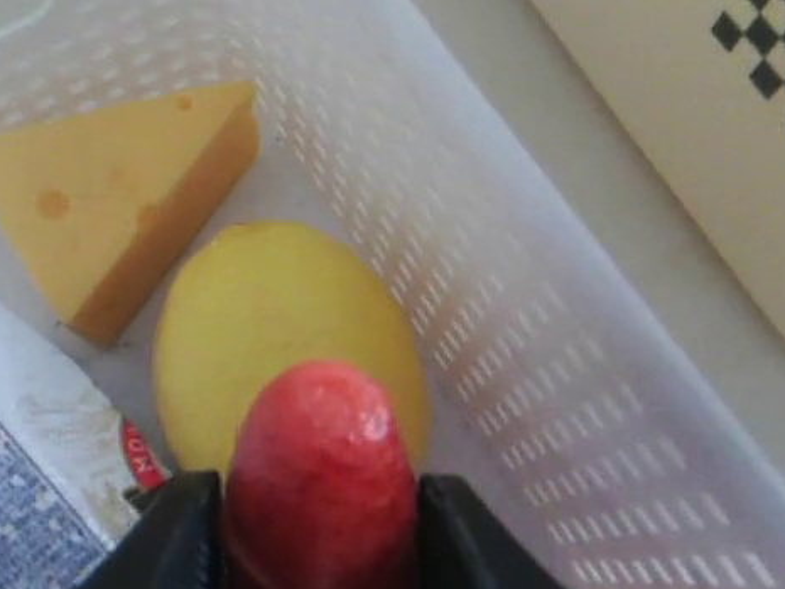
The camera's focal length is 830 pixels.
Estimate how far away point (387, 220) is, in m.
0.18
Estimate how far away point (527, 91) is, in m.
0.23
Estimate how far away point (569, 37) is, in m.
0.23
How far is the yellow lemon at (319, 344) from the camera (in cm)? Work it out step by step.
Real span ≈ 5.1 cm
Edges: (154, 353), (414, 339)
Span in the image = √((414 - 154)² + (353 - 339)²) = 260 px
Distance from the camera = focal length × real span / span in the image = 830 × 5.1 / 260 = 16.3 cm
